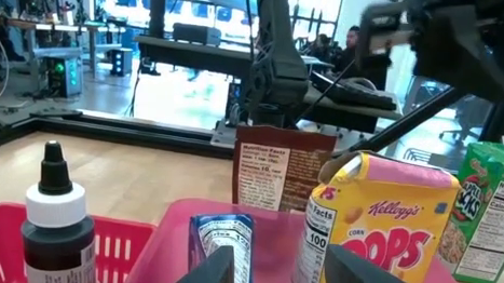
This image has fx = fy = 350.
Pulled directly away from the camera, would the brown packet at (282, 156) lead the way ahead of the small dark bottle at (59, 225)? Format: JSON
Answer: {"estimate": "yes"}
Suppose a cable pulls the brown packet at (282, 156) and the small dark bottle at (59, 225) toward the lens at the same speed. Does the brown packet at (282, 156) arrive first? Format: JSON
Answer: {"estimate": "no"}
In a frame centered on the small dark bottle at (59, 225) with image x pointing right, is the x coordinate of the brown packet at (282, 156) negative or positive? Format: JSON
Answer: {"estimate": "positive"}
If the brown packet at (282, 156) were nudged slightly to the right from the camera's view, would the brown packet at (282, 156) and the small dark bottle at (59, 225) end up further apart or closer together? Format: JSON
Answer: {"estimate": "further apart"}
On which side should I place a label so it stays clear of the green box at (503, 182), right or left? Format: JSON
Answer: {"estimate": "left"}
